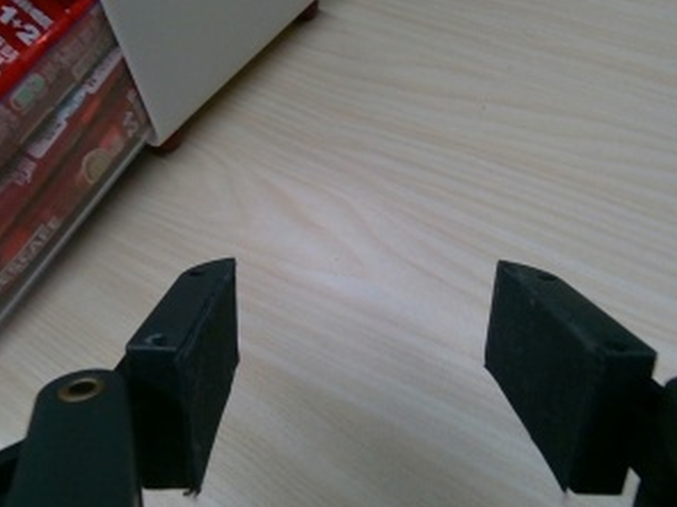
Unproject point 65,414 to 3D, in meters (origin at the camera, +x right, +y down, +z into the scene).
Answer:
(-0.034, 0.020, 0.059)

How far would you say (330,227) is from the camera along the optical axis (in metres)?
0.211

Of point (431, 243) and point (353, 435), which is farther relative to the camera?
point (431, 243)

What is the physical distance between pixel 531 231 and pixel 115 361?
0.172m

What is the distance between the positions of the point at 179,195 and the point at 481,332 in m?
0.140

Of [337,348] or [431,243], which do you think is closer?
[337,348]

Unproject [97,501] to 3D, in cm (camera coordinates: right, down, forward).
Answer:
(-2.4, 2.5, 4.7)

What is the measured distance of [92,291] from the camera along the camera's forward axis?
0.633 ft

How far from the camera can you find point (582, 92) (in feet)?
0.842

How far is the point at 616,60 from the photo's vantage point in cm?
27.1

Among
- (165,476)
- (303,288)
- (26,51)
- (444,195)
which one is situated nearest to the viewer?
(165,476)

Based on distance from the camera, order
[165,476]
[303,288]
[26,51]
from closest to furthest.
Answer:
1. [165,476]
2. [26,51]
3. [303,288]

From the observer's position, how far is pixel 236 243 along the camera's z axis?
8.11 inches

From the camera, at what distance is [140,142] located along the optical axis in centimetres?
20.4

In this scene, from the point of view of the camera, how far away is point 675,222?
213mm

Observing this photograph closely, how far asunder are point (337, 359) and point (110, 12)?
142 mm

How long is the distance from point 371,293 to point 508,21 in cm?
19.6

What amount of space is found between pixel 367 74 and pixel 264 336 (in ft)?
0.512

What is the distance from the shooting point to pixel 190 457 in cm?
7.2

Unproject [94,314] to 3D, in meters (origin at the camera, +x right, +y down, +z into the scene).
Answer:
(-0.095, 0.024, 0.188)

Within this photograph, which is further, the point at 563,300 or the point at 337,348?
the point at 337,348

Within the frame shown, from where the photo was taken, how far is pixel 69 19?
157mm

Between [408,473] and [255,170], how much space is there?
0.143m
